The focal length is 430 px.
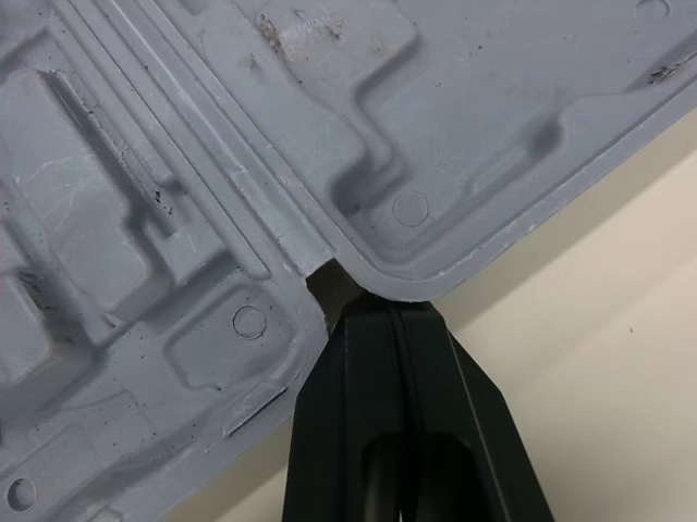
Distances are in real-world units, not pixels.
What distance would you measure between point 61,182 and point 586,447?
0.456ft

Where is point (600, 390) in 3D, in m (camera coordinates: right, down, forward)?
(0.060, 0.031, 0.100)

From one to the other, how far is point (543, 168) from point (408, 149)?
0.032 metres

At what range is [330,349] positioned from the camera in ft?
0.249

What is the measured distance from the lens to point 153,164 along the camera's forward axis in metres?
0.099

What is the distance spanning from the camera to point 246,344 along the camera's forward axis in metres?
0.102

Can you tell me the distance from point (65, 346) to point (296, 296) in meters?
0.062

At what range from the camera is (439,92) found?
0.102m

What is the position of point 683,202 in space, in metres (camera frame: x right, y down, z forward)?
(0.082, -0.014, 0.102)

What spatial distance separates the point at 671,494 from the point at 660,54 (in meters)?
0.099

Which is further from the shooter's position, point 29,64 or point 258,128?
point 29,64

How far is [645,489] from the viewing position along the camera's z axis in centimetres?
9.6

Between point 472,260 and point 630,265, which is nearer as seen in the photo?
point 472,260

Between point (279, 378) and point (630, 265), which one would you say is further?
point (630, 265)

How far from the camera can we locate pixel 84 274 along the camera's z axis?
0.322 feet

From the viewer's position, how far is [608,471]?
0.319 ft

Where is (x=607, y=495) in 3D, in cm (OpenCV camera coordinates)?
(6.0, 5.4, 9.7)

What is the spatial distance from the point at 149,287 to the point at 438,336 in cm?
6.7

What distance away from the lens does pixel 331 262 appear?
9.4cm

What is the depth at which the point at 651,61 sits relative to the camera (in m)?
0.094
